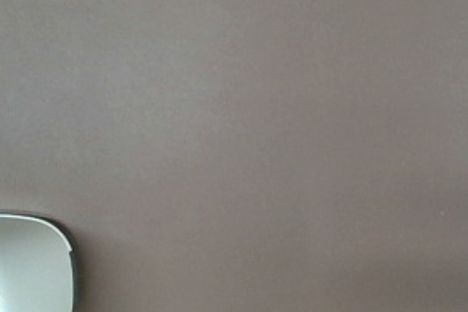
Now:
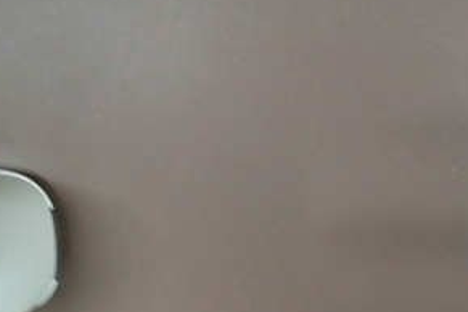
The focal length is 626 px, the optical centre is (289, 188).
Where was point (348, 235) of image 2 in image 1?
[346, 275]
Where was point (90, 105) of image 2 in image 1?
[109, 156]
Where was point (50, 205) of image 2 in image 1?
[69, 247]
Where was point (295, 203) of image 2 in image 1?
[296, 245]
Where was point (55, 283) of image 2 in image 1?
out of view
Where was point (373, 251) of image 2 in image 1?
[370, 290]
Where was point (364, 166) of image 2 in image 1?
[360, 210]
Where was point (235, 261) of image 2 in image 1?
[241, 300]
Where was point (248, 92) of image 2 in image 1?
[253, 143]
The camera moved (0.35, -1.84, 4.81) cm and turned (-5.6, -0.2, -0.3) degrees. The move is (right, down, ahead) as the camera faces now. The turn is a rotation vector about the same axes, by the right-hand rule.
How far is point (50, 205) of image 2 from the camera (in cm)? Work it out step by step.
Same point in image 1: (69, 247)
Lens distortion: small
Corrected for the turn = (69, 247) rotated by (5.6, 0.2, 0.3) degrees = (72, 184)
Shift in x = 72 − 50 = 22 px
Pixels from centre = 72 − 289 = -217 px
Depth = (focal length × move right − pixels from centre × move ahead) ÷ shift = (626 × 0.35 − (-217) × 4.81) ÷ 22 = (219.1 − (-1043.77)) ÷ 22 = 1262.87 ÷ 22 = 57.4 cm
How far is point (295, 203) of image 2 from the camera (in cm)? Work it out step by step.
Same point in image 1: (296, 245)
Lens distortion: small
Corrected for the turn = (296, 245) rotated by (5.6, 0.2, 0.3) degrees = (298, 184)
Shift in y = 184 − 203 = -19 px
Pixels from centre = 184 − 188 = -4 px
Depth = (focal length × move down − pixels from centre × move ahead) ÷ shift = (626 × (-1.84) − (-4) × 4.81) ÷ (-19) = (-1151.84 − (-19.24)) ÷ (-19) = -1132.6 ÷ (-19) = 59.6 cm
